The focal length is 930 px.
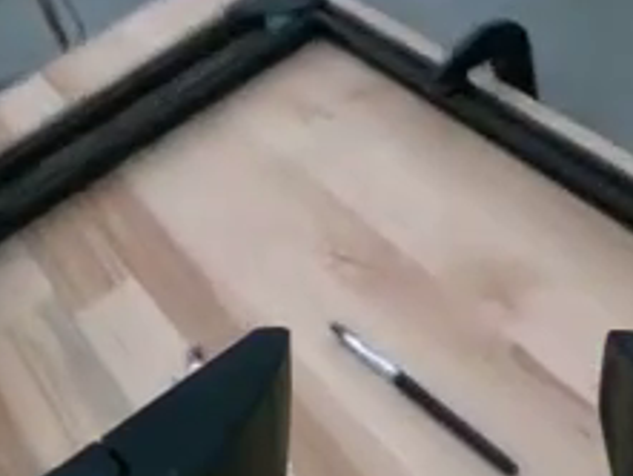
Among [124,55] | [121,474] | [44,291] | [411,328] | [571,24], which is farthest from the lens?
[571,24]

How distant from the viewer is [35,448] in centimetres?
52.3

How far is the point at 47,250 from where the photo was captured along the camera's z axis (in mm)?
634

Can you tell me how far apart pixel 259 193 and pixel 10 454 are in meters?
0.22

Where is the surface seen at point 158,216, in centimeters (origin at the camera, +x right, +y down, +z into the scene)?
(-10.5, -1.5, 62.9)

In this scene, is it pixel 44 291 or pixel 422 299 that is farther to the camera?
pixel 44 291

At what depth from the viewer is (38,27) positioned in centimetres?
261.7

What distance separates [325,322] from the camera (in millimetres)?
528

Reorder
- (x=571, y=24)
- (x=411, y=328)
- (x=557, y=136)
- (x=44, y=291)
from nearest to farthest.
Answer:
(x=411, y=328), (x=557, y=136), (x=44, y=291), (x=571, y=24)

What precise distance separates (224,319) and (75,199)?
0.590 ft

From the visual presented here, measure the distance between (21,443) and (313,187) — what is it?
0.23 m

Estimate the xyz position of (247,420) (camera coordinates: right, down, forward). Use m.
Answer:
(-0.006, 0.016, 0.083)

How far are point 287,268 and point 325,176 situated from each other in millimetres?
78

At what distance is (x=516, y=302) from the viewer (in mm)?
501

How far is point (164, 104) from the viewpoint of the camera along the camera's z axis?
688mm

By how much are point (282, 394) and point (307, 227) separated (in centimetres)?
48.3

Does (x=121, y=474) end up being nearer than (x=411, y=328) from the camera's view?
Yes

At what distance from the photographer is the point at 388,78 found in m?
0.66

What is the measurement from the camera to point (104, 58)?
77.3cm

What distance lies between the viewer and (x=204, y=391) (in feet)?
0.29

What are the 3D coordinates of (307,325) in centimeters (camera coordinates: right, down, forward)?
(-0.4, 4.9, 53.0)

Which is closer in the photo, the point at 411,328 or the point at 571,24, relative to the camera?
the point at 411,328

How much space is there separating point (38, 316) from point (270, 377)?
0.53m
